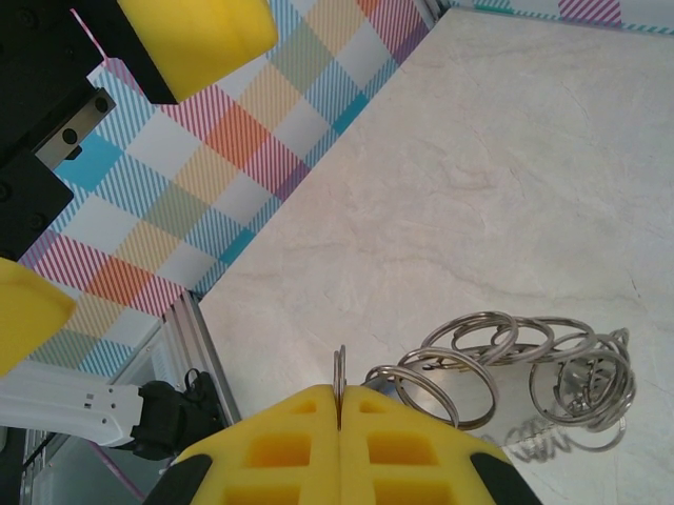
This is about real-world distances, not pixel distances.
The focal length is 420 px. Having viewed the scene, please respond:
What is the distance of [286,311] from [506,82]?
1.490ft

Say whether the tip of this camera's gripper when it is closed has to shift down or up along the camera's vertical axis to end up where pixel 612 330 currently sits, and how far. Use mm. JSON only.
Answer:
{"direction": "down", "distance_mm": 34}

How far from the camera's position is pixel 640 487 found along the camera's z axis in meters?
0.314

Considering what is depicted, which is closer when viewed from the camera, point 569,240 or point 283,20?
point 569,240

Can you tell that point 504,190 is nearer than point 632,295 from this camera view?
No

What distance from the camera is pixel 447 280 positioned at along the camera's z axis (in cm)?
49.1

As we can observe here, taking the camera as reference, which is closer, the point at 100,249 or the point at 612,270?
the point at 612,270

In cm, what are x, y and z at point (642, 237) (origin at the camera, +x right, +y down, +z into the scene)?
(29.3, -1.6, 38.6)

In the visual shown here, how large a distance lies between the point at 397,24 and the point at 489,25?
0.603 ft

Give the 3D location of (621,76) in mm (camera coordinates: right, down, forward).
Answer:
(332, -204, 470)

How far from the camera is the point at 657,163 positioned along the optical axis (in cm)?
40.6

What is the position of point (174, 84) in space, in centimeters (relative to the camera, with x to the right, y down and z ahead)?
(-6.1, -6.6, 16.0)

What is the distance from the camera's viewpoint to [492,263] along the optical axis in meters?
0.466

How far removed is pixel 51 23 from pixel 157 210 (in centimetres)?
61.9

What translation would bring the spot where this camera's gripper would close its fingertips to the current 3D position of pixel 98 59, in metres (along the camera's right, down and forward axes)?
(-0.093, -0.111, 0.067)

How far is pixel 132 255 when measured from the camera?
0.744 metres

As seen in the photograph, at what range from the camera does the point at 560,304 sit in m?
0.404

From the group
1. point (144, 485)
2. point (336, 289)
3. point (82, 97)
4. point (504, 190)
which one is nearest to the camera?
point (82, 97)

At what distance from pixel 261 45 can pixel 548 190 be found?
42.4 cm

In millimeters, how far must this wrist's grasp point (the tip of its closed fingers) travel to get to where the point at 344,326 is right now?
465

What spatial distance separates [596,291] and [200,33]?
404mm

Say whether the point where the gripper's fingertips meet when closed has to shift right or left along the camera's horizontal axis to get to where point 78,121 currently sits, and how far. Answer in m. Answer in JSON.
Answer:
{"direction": "left", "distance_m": 0.102}

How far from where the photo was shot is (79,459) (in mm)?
812

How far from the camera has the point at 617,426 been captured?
0.338 meters

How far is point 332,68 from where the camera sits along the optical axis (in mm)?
741

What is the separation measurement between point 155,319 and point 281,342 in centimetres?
37.1

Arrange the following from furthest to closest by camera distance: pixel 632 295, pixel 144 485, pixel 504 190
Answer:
1. pixel 144 485
2. pixel 504 190
3. pixel 632 295
